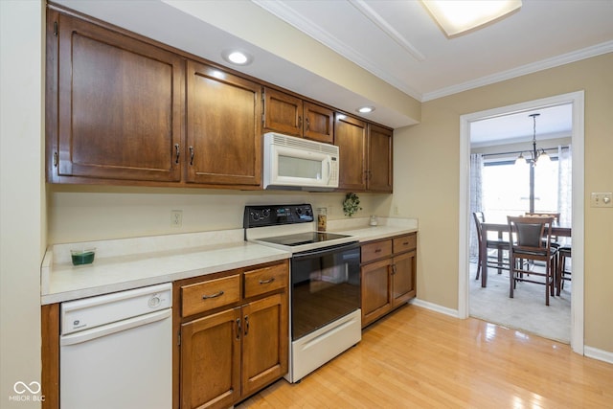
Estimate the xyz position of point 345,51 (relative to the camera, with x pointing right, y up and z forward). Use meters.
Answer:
(0.29, 1.17, 2.11)

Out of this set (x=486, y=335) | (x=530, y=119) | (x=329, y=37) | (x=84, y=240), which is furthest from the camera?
(x=530, y=119)

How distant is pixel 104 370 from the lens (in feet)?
3.78

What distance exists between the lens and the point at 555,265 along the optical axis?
3.45m

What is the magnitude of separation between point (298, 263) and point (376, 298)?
1.19 meters

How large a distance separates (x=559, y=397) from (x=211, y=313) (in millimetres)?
2198

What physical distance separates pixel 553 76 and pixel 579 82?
7.8 inches

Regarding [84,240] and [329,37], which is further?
[329,37]

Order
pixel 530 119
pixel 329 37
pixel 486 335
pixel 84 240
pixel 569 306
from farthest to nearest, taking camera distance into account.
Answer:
pixel 530 119 > pixel 569 306 > pixel 486 335 > pixel 329 37 > pixel 84 240

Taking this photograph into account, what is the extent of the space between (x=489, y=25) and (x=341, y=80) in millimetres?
1036

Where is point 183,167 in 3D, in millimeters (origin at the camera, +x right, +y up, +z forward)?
(-733, 223, 1656)

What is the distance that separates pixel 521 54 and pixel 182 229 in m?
3.00

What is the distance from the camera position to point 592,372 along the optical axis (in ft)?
6.59

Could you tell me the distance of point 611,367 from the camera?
2068 mm

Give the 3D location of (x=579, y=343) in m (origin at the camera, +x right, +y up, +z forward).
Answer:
(2.21, -1.12, 2.24)

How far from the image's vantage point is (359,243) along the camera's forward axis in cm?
239

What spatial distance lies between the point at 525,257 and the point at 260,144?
3663 millimetres

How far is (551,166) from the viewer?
4.95m

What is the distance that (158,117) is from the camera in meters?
1.56

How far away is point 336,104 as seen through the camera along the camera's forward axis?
8.28 feet

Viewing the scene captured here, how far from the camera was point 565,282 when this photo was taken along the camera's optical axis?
164 inches

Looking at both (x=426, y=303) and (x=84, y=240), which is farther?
(x=426, y=303)

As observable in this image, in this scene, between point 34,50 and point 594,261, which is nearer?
point 34,50
